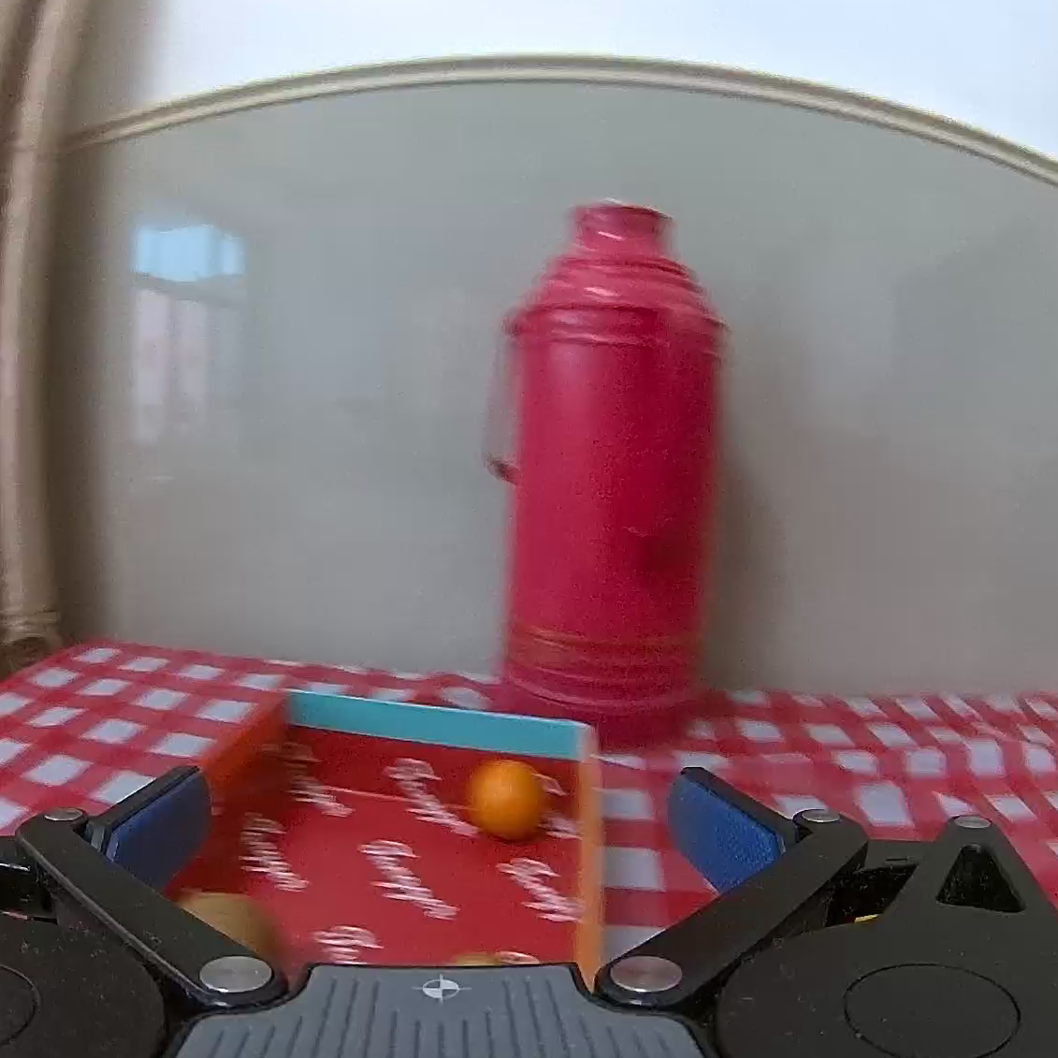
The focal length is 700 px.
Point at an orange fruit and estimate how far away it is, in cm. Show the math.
Pixel: (506, 796)
Edges: (507, 760), (507, 839)
Size in the image = 839 - 760 = 79 px
Physical size ≈ 4.0 cm
Depth = focal length * physical size / size in the image = 700 * 4.0 / 79 = 35.4 cm
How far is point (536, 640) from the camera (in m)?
0.457
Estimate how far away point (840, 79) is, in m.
0.436
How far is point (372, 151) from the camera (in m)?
0.531
